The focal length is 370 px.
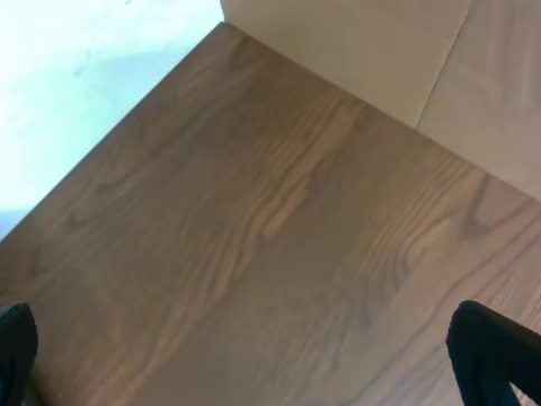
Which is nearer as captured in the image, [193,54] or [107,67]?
[107,67]

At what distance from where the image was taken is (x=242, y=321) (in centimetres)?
50.7

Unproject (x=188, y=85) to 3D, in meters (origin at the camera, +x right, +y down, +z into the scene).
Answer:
(-0.150, -0.215, 0.658)

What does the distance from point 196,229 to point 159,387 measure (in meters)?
0.226

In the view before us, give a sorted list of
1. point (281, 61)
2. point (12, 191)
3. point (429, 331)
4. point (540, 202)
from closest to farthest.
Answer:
point (429, 331) → point (540, 202) → point (12, 191) → point (281, 61)

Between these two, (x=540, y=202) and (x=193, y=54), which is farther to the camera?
(x=193, y=54)

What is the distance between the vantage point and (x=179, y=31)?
0.637 m

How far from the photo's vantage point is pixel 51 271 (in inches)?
22.34

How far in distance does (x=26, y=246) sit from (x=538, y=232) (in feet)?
2.528

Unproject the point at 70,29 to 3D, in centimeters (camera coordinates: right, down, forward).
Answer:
(-27.6, -23.9, 48.3)

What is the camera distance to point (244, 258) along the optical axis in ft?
1.765

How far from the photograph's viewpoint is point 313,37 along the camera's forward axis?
564 mm

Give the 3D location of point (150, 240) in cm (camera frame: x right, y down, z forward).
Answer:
(-18.9, 5.9, 56.4)

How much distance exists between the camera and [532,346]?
7.3cm

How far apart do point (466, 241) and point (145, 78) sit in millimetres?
574

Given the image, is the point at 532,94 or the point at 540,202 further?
the point at 540,202

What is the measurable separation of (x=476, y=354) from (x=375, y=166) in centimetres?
49.3

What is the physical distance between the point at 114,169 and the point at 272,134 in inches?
10.97

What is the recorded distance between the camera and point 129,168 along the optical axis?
24.18 inches

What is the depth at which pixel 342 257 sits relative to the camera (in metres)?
0.523

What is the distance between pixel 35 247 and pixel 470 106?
2.230 ft

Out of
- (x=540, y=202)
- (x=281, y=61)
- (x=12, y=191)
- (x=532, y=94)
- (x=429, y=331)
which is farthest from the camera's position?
(x=281, y=61)

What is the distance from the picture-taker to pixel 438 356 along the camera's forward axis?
0.467 m
